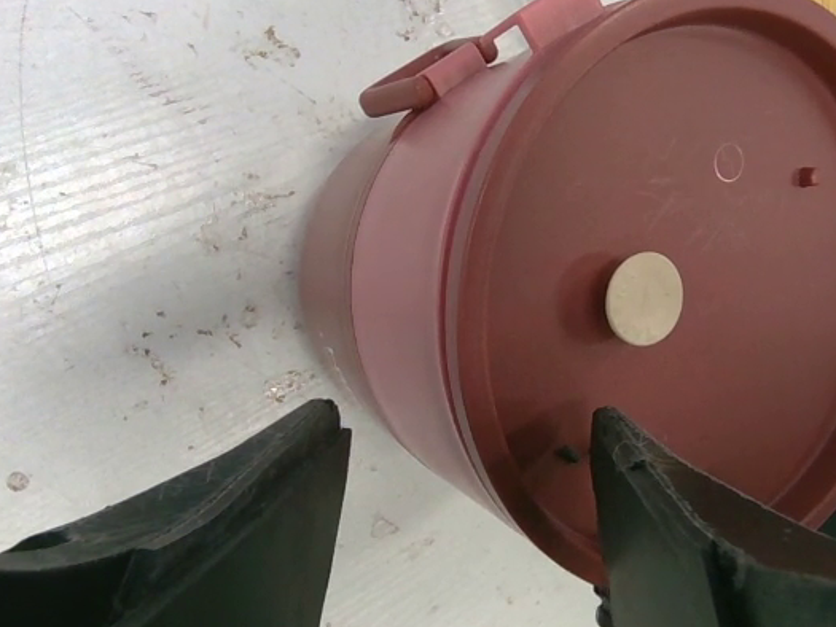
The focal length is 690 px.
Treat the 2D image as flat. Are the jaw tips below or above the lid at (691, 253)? below
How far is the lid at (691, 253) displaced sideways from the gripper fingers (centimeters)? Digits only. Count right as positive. +5.4
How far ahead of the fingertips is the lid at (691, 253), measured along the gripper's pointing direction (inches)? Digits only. 1.6
